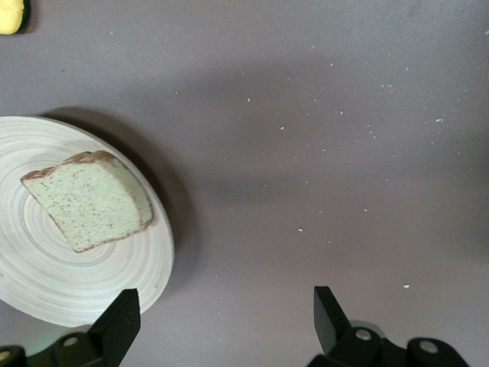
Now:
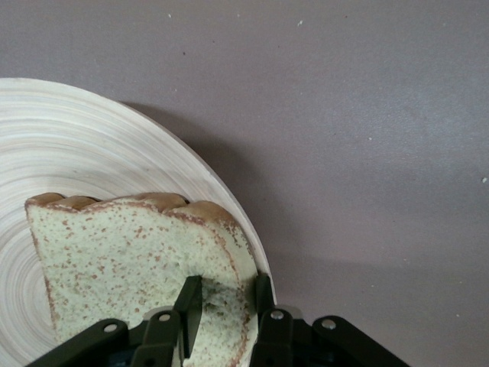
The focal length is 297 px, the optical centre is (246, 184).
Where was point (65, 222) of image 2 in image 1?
[42, 183]
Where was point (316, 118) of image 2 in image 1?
[143, 89]
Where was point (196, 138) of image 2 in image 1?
[91, 119]
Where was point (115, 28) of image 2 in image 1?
[24, 66]
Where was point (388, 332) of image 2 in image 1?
[231, 203]
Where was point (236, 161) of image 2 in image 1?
[115, 126]
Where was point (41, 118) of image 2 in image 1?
[6, 134]
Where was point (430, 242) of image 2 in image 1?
[232, 146]
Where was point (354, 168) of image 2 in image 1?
[174, 113]
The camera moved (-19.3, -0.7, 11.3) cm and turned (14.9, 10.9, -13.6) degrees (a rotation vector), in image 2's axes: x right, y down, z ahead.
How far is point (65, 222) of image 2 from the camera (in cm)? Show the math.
Same point in image 1: (42, 183)
Lens distortion: small
With the camera's turn undone = (42, 183) rotated by (-14.9, -10.9, 13.6) degrees = (-61, 202)
Parallax in x = -61 - 65 = -126 px
Pixels from centre = -61 - 246 = -307 px
Depth = (focal length * move right - pixels from centre * move ahead) / parallax = (297 * (-19.3) - (-307) * 11.3) / (-126) = (-5732.1 - (-3469.1)) / (-126) = -2263 / (-126) = 18.0 cm
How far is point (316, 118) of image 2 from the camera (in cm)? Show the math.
Same point in image 1: (143, 89)
Lens distortion: small
With the camera's turn undone = (143, 89) rotated by (-14.9, -10.9, 13.6) degrees = (101, 136)
Parallax in x = 101 - 316 = -215 px
Pixels from centre = 101 - 246 = -145 px
Depth = (focal length * move right - pixels from centre * move ahead) / parallax = (297 * (-19.3) - (-145) * 11.3) / (-215) = (-5732.1 - (-1638.5)) / (-215) = -4093.6 / (-215) = 19.0 cm
